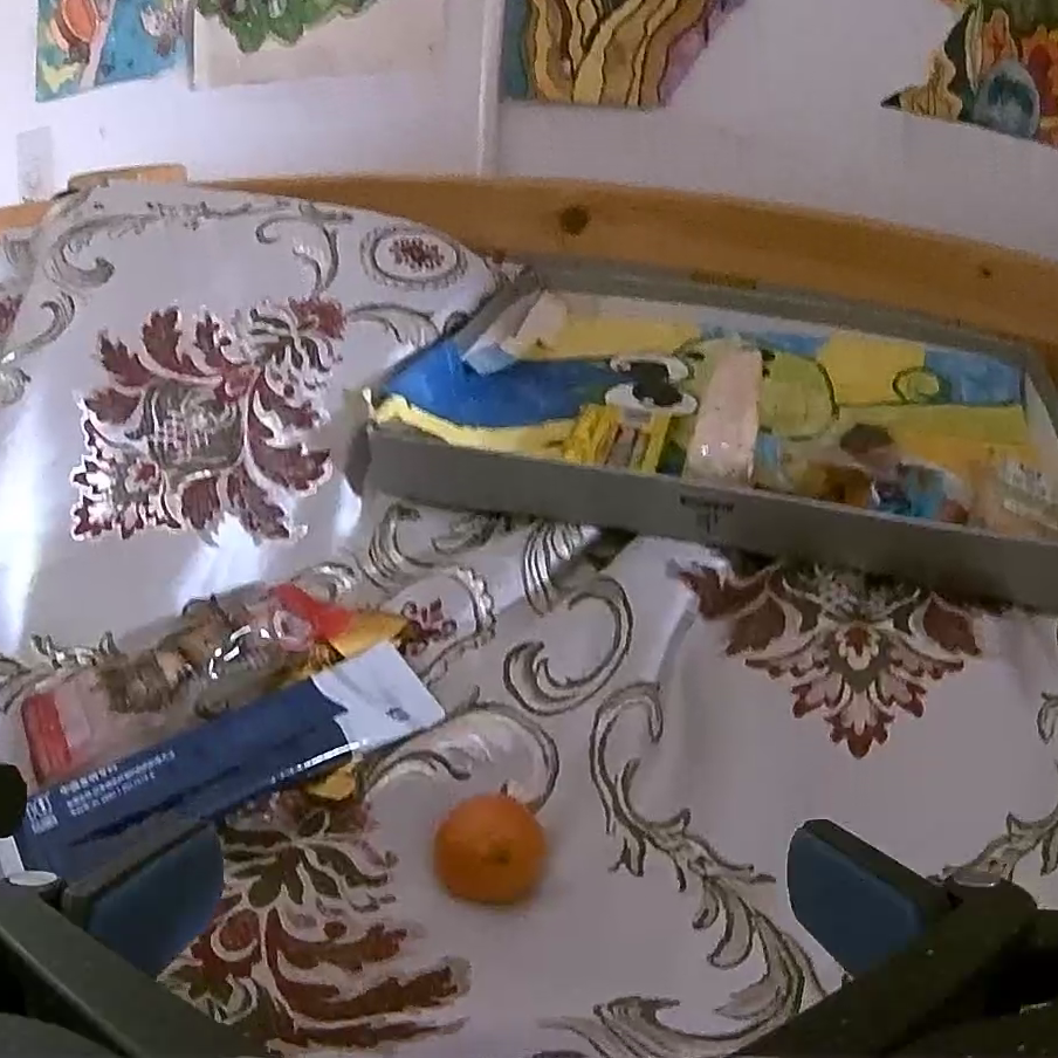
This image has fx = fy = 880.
breadth of the orange round snack at (x=492, y=843) ... 3.7 centimetres.
the orange round snack at (x=492, y=843) depth from viewpoint ... 27.9 centimetres.
